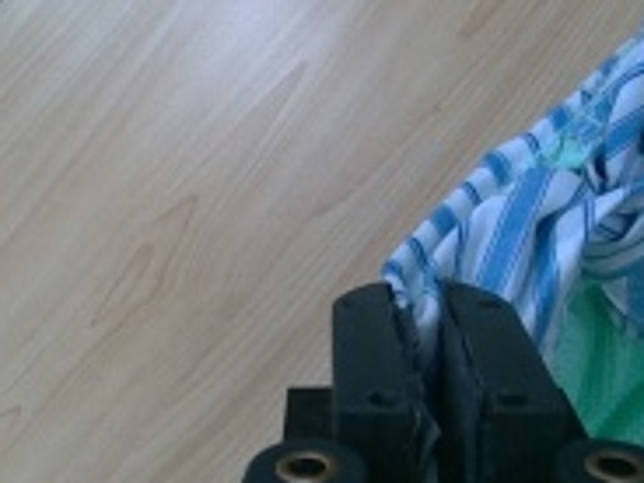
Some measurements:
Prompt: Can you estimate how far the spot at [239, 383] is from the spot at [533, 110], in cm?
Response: Best guess: 13.8 cm.

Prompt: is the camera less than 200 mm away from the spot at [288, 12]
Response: No

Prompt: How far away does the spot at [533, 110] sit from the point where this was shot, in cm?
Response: Approximately 26.8 cm.

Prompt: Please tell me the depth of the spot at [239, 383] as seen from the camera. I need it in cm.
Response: It's about 24.5 cm away.

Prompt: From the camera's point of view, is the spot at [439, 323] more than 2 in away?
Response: Yes

